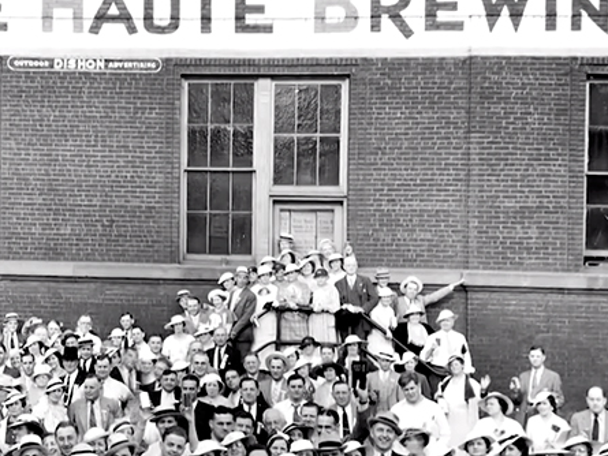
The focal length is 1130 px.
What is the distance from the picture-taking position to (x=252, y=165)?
17.5m

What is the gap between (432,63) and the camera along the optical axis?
17039 mm

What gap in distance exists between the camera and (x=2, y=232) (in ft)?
55.8

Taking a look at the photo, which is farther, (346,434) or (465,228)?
(465,228)

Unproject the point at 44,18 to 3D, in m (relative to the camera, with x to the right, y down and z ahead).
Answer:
(-3.92, -3.17, 17.01)

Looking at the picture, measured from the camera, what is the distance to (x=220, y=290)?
51.5 feet

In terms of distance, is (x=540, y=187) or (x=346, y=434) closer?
(x=346, y=434)

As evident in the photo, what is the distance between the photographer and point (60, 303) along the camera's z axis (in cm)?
1697

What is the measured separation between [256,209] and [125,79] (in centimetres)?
280

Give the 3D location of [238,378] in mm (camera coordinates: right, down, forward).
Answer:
(-712, 1640, 12219)

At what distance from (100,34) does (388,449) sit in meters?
9.55

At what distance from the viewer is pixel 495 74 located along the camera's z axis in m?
16.9

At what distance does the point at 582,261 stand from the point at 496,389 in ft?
7.53

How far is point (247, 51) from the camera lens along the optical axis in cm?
1713

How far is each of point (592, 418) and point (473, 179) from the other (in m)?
5.04

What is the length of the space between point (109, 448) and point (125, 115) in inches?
362

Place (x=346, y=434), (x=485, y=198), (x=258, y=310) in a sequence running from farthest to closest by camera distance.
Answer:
(x=485, y=198) > (x=258, y=310) > (x=346, y=434)

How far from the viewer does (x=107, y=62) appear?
17.1 m

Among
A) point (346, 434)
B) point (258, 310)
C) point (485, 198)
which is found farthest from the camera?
point (485, 198)

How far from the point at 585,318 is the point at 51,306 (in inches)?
313

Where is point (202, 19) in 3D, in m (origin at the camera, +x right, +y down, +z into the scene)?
(-1.53, -3.13, 17.11)

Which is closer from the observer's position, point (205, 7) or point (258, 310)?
point (258, 310)

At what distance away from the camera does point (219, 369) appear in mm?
13573
